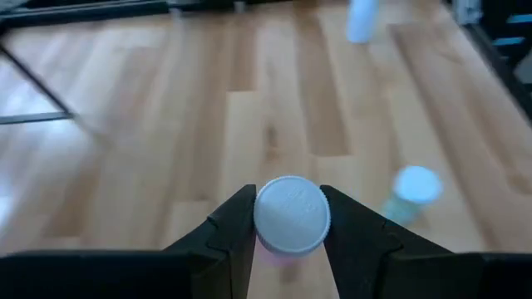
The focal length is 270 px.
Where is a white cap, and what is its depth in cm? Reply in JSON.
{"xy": [293, 212], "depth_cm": 9.0}
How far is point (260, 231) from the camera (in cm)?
8.8
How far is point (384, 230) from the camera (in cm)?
6.8
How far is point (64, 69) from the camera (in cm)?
39.8
